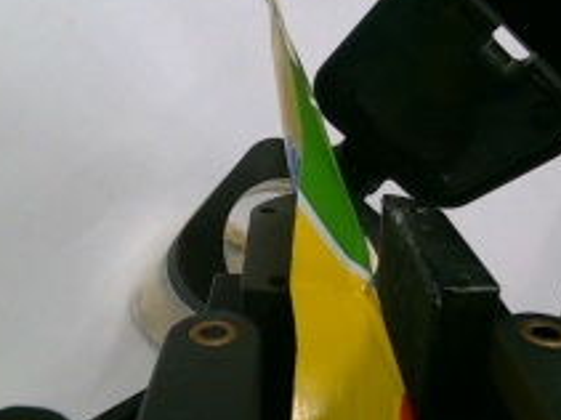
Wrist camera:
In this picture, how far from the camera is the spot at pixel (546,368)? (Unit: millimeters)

68 millimeters from the camera.

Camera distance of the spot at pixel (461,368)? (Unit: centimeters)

Close to 8.0 centimeters.

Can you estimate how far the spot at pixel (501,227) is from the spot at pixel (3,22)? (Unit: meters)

0.302 meters or so.

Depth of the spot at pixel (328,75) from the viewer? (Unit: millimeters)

The camera is 204 millimeters from the spot at pixel (328,75).

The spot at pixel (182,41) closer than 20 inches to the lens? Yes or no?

Yes.

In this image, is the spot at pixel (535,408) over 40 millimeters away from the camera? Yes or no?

Yes.

